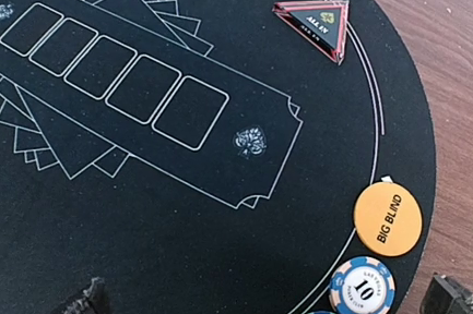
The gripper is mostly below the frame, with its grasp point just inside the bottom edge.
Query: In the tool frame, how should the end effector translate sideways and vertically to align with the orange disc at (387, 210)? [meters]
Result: right by 0.074 meters / down by 0.059 meters
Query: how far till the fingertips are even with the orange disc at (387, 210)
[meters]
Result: 0.112 meters
